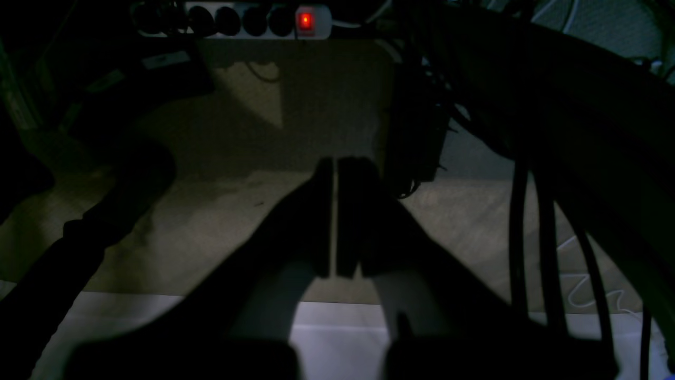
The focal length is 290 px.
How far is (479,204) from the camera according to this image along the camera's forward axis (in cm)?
77.7

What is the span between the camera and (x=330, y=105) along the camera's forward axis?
627mm

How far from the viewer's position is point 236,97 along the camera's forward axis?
0.623 metres

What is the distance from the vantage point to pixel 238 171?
74.0 centimetres

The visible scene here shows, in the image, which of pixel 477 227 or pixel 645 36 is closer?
pixel 645 36

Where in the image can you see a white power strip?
[253,19]

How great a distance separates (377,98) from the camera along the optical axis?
613 mm

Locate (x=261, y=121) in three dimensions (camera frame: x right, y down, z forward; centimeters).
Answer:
(-18.7, -16.3, 65.5)

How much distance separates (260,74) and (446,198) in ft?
1.790

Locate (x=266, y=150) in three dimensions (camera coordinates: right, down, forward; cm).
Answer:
(-18.7, -10.3, 70.0)

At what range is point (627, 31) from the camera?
555 mm

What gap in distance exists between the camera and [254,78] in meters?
0.599

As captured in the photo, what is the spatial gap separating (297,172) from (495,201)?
0.536 metres

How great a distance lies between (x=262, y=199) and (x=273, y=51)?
38.6 centimetres

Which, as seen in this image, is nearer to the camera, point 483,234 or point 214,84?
point 214,84

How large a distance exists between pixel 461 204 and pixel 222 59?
669mm

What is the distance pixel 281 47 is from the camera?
0.561 m
